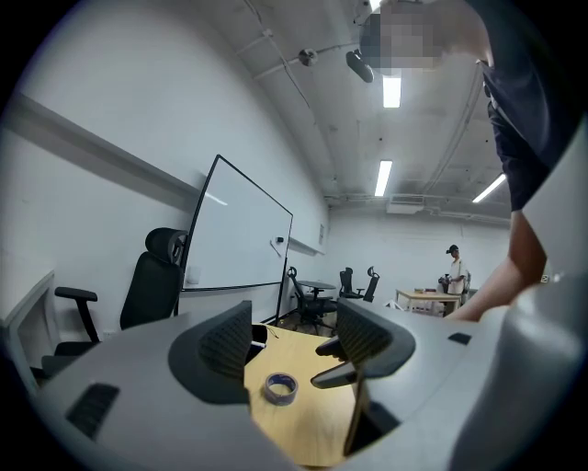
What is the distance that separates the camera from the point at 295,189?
211.1 centimetres

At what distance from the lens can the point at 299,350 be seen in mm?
476

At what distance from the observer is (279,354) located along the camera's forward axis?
0.425m

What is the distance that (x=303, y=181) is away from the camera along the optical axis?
7.857 feet

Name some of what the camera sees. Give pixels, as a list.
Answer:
- tape [280, 389]
- table [303, 415]

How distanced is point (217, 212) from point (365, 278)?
149.14 inches

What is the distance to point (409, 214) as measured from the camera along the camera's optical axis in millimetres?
3311

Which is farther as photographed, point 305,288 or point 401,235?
point 401,235

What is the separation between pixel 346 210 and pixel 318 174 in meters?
1.754

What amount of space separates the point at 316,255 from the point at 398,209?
2.511 m

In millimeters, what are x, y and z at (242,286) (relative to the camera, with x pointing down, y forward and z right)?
(411, 1033, -419)

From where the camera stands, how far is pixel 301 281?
258.3 cm

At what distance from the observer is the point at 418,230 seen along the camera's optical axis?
10.242ft

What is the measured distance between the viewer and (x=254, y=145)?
1.239 metres

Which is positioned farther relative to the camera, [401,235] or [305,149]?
[401,235]

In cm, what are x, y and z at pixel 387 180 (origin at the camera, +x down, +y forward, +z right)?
(-97.9, 211.1, 166.3)

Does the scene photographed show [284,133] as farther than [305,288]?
No

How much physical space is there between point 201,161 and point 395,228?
14.364 ft
